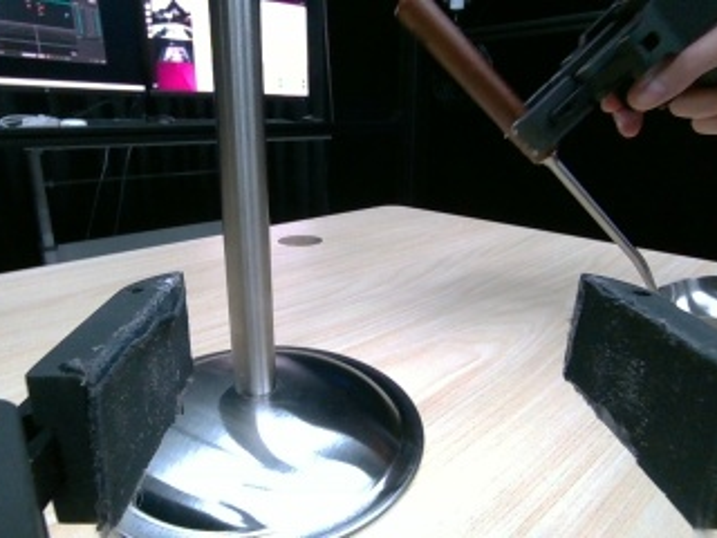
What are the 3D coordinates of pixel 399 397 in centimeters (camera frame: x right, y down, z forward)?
(2.0, 6.4, 24.3)

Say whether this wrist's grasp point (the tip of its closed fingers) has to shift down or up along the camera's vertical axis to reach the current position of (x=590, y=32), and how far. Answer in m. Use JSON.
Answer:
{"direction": "up", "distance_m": 0.155}

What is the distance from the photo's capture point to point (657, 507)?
7.24 inches

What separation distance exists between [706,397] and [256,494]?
15.1 cm

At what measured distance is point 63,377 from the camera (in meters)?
0.06

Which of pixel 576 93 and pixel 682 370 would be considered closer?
pixel 682 370

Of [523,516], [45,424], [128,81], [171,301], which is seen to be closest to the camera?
[45,424]

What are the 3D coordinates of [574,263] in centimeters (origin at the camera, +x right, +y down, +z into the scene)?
(20.6, -0.5, 47.3)

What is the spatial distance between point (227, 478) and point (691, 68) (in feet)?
0.98

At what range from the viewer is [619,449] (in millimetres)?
215

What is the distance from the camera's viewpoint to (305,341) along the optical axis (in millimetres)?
308

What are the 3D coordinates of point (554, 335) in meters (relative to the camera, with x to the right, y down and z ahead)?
(0.128, 0.043, 0.325)

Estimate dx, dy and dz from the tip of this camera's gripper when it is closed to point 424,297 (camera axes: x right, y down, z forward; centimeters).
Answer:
(4.7, 1.4, 27.2)

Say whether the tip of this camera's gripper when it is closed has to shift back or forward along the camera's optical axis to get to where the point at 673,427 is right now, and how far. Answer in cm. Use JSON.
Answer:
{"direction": "back", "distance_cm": 3.9}

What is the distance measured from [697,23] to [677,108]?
0.06m

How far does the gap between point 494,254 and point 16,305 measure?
1.377ft

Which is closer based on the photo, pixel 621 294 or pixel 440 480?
pixel 621 294

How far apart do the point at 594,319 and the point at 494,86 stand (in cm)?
22.5

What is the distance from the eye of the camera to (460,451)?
0.21 metres

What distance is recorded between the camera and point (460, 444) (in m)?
0.22

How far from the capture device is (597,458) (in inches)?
8.26

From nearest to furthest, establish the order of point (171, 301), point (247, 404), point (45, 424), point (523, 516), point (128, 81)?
point (45, 424) → point (171, 301) → point (523, 516) → point (247, 404) → point (128, 81)

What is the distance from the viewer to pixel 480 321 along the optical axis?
0.34 m

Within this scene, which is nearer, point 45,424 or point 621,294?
point 45,424

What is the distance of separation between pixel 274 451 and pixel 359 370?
7.8 cm

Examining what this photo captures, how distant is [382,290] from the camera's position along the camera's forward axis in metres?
0.40

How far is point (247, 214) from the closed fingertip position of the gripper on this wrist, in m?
0.11
